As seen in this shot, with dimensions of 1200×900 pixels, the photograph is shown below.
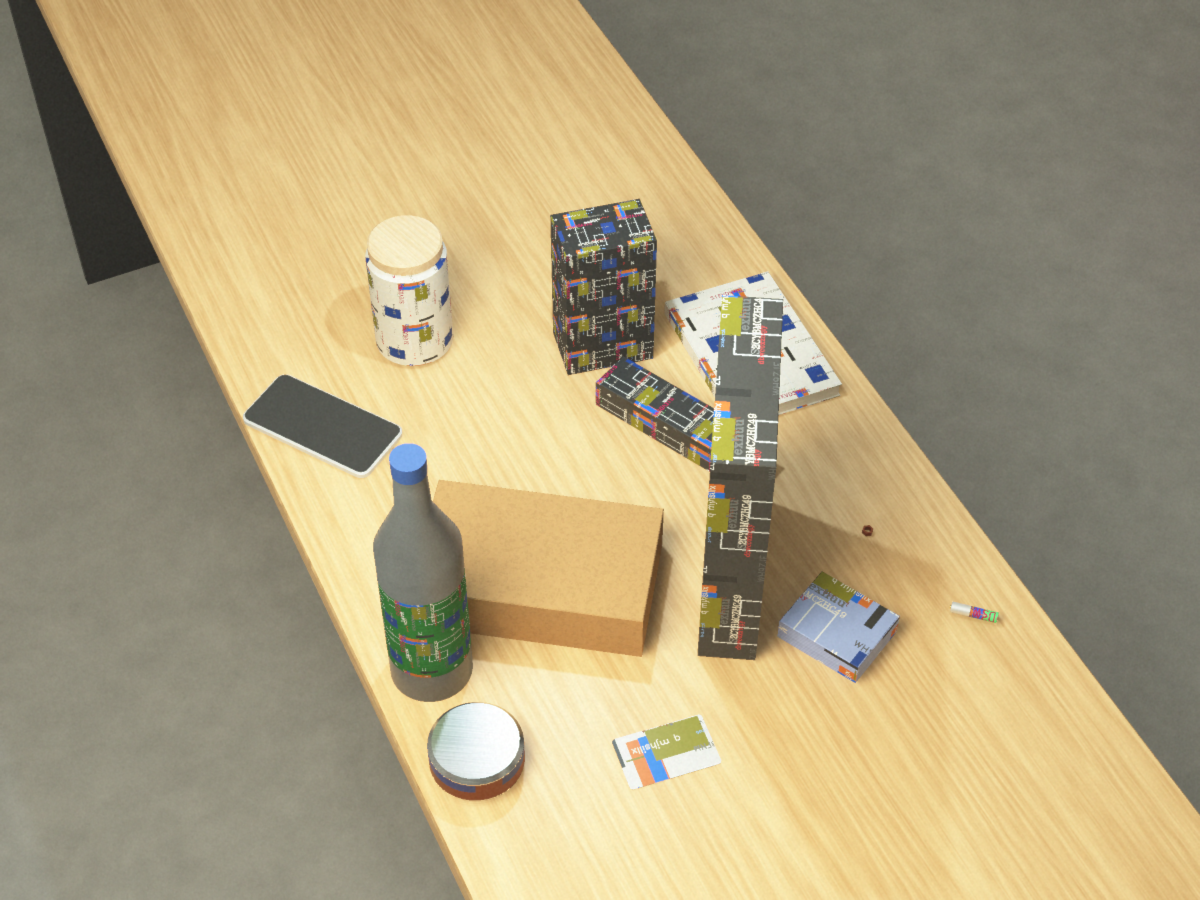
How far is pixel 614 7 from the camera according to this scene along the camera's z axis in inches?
143.19

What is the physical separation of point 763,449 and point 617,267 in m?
0.393

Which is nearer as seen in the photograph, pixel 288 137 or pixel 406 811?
pixel 288 137

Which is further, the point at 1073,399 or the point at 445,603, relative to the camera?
the point at 1073,399

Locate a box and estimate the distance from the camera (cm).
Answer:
(838, 626), 182.1 cm

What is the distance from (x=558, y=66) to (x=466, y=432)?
0.586m

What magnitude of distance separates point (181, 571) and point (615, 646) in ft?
3.787

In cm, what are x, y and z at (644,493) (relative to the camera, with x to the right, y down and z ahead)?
(4.4, 4.3, 195.7)

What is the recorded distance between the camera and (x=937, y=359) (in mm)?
3071

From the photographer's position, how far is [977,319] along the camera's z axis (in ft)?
10.258

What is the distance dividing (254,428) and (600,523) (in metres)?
0.391

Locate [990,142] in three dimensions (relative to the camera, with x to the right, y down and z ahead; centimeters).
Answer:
(67.0, -52.7, 339.8)

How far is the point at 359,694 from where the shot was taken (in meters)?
2.673

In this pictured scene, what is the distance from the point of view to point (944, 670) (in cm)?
182.2

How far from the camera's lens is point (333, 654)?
2.715 m

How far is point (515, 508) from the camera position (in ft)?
6.138

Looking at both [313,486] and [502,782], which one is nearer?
[502,782]

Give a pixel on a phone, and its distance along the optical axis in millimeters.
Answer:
[323, 425], 2002 millimeters

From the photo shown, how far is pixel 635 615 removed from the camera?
1791mm
